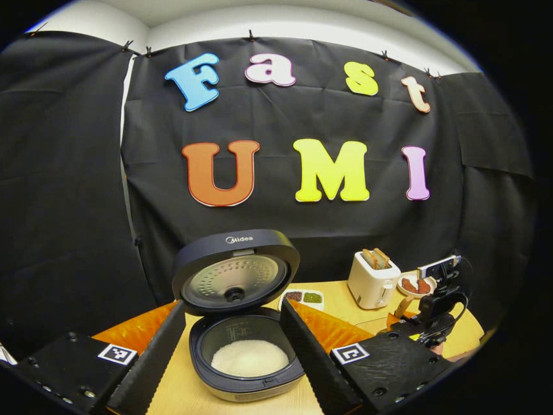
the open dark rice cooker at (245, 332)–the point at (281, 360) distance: 4.4 inches
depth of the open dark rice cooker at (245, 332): 14.8 inches
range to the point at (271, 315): 15.3 inches
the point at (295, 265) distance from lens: 13.3 inches
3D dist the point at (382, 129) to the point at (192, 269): 38.9 inches
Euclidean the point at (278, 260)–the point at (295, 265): 1.4 inches
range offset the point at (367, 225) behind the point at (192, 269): 23.8 inches
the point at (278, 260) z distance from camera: 12.9 inches
